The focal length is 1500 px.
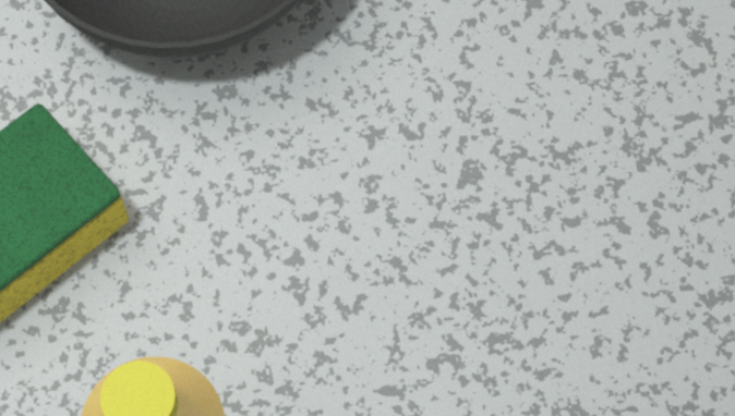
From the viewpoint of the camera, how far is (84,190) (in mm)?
769

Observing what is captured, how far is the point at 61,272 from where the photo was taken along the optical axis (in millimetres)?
791

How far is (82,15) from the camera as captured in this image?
2.701 ft

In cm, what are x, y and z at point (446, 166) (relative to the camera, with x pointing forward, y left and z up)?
(82.2, -4.3, 2.3)

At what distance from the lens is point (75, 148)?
778 millimetres

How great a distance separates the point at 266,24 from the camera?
792 millimetres

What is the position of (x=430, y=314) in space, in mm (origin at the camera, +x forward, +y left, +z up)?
(790, -33, -56)

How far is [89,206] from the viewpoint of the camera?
0.766 metres

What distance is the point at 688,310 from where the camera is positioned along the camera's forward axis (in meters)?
0.793

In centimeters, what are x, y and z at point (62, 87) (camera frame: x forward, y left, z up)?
(83.5, 17.0, 6.7)

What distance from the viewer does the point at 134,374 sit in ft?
1.982

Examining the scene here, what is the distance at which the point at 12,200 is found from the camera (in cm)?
76.6
